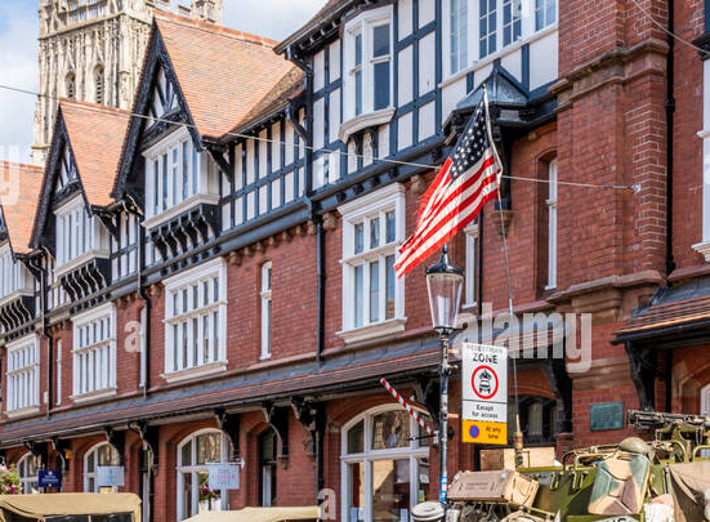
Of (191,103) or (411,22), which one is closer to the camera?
(411,22)

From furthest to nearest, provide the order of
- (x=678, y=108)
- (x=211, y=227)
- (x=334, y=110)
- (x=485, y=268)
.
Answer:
(x=211, y=227)
(x=334, y=110)
(x=485, y=268)
(x=678, y=108)

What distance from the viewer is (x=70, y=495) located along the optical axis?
743 inches

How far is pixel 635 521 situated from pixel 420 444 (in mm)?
11481

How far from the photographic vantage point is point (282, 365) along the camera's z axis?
2397 centimetres

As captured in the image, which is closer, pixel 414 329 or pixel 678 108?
pixel 678 108

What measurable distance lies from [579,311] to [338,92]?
29.5ft

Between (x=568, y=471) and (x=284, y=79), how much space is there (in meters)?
21.1

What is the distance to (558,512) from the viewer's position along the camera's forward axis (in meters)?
9.04

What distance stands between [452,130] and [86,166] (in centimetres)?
1950

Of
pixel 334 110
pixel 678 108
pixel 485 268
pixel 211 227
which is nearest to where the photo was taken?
pixel 678 108

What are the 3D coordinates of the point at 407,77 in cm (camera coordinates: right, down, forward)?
(96, -316, 2082)

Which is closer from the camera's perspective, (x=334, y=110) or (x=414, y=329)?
(x=414, y=329)

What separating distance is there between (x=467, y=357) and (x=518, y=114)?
5204 millimetres

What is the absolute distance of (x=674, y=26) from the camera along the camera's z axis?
15251mm

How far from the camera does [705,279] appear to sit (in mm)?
14025

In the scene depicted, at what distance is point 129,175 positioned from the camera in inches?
1269

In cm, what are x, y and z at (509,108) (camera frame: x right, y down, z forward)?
(230, -224, 1740)

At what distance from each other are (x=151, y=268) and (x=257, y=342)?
6768 mm

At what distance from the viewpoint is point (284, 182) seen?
82.0 feet

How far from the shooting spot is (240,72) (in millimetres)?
30371

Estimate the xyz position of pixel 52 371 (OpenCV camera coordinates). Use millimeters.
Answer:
(-9379, 3550, 37941)

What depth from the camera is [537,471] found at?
9.69 m
